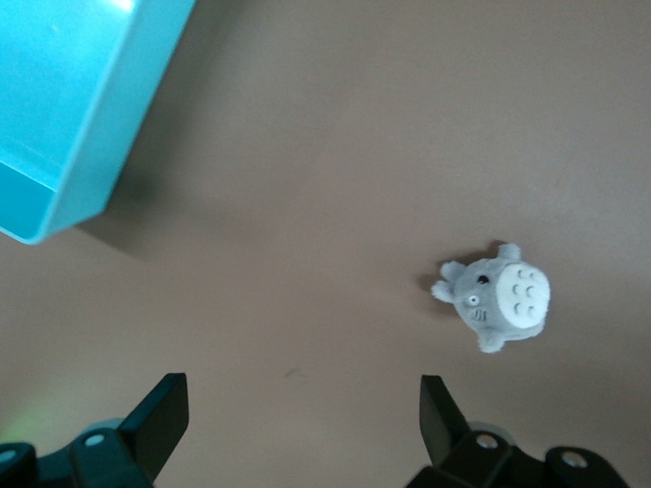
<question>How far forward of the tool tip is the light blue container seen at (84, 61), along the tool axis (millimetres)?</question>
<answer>246</answer>
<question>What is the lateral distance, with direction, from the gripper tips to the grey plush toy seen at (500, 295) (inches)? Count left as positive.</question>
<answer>-6.8</answer>
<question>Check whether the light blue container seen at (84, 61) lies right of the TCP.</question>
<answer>nope</answer>
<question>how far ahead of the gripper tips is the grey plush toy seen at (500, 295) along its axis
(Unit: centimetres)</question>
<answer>20.8</answer>
